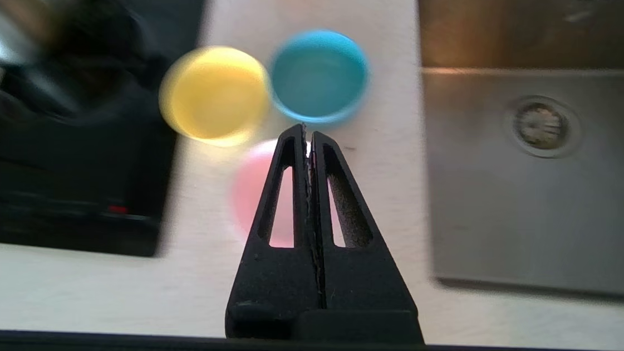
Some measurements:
larger camera distance the drain strainer near [541, 121] or the yellow bowl near [214, 99]: drain strainer
width across the drain strainer near [541, 121] (m): 0.115
